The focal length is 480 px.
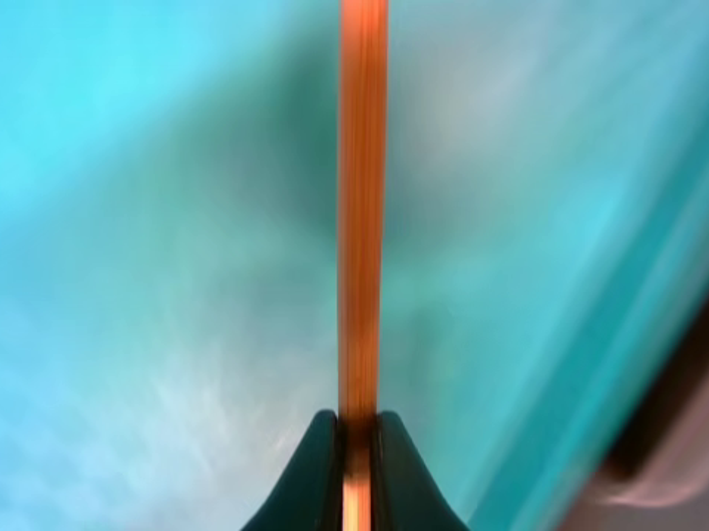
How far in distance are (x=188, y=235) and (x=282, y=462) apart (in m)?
0.071

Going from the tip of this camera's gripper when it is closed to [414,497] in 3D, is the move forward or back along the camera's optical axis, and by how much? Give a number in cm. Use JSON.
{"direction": "back", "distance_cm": 3.3}

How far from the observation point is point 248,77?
10.8 cm

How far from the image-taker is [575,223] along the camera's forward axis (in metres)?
0.119

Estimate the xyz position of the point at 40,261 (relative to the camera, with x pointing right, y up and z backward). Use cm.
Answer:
(-7.9, 0.1, -12.0)

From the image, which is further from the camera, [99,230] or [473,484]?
[473,484]

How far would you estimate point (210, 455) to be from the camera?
5.43 inches

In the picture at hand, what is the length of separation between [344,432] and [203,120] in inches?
3.00

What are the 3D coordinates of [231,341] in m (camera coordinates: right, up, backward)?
(-0.033, -0.020, -0.127)

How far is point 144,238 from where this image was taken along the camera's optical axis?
11.8 centimetres

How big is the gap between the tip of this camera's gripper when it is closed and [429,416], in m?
0.045

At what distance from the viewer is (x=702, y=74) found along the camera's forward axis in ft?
0.355

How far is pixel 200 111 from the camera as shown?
0.110 m

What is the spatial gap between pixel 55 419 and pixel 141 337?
0.125 feet

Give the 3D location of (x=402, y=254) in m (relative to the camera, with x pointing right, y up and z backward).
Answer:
(0.012, 0.003, -0.121)

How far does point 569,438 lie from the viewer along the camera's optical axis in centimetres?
13.5

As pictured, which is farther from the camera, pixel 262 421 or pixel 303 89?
pixel 262 421

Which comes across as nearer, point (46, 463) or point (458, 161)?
point (458, 161)

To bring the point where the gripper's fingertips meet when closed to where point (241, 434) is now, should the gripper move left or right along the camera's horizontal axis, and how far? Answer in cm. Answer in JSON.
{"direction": "left", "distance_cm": 3.2}

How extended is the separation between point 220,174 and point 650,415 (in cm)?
13.2

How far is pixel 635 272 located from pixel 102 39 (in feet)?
0.452

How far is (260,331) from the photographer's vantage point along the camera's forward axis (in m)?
0.126

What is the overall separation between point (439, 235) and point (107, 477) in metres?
0.119

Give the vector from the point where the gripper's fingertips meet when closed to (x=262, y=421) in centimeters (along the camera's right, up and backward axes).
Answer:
(-2.6, -0.9, -4.0)

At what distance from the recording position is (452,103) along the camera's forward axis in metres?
0.110
